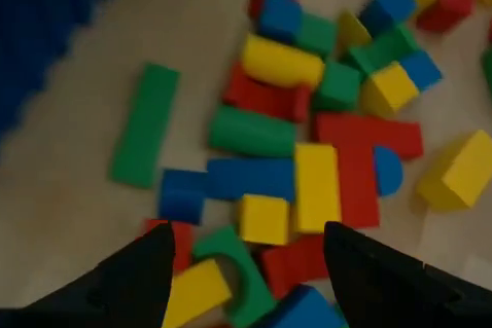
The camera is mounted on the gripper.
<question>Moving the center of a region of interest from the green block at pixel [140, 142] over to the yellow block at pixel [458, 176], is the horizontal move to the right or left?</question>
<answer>Right.</answer>
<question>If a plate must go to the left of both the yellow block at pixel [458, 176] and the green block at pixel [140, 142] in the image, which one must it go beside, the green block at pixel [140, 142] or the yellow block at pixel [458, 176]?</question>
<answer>The green block.</answer>
